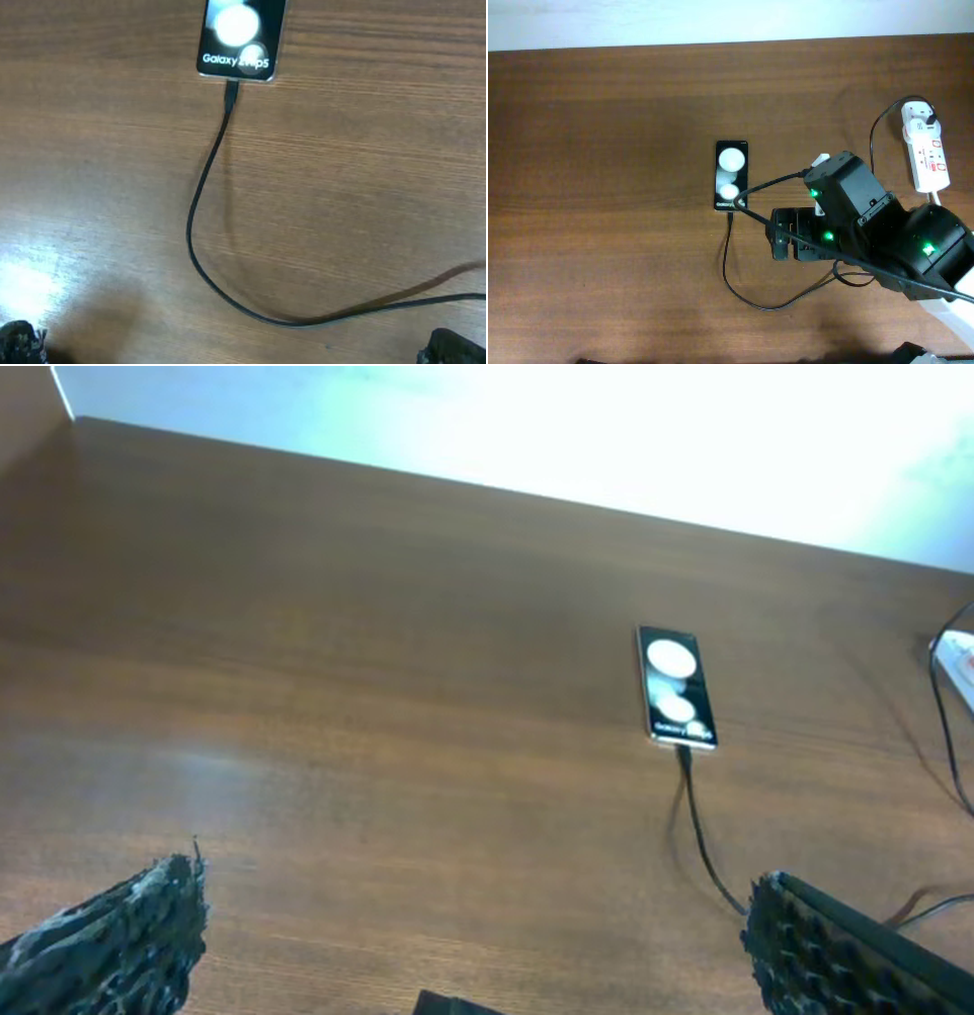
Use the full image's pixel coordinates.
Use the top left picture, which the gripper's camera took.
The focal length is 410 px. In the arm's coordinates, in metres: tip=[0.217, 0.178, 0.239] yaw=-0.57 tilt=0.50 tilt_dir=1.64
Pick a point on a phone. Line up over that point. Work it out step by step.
Phone: at (243, 26)
Where the gripper would land: (331, 231)
Gap right in the picture ≈ -0.073 m
Gap up in the picture ≈ 0.171 m
Picture right, in the arm's axes = (cos(yaw), sin(yaw)) = (cos(-0.57), sin(-0.57)) = (0.842, -0.540)
Picture up, in the arm's axes = (-sin(yaw), cos(yaw)) = (0.540, 0.842)
Move = gap right × picture right + gap up × picture up = -0.073 × (0.842, -0.540) + 0.171 × (0.540, 0.842) = (0.031, 0.183) m
Goal = tip + move = (0.217, 0.178) + (0.031, 0.183) = (0.248, 0.361) m
Length of the move = √(0.031² + 0.183²) = 0.186 m
Lined up before the move (within 0.02 m)? 0.186 ≥ 0.02, so no
